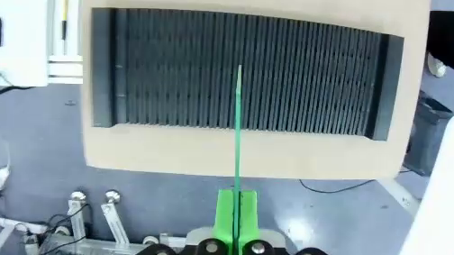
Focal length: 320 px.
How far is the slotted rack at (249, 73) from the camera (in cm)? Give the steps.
Actual size ≈ 17.6 cm
Opposite edges: (243, 129), (248, 15)
Size in the image = √((248 - 243)² + (129 - 15)²) = 114 px
Distance from the camera = focal length · actual size / size in the image = 320 · 17.6 / 114 = 49.4 cm
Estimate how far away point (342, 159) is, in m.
0.567
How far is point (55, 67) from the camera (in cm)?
60.6
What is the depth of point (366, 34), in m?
0.478
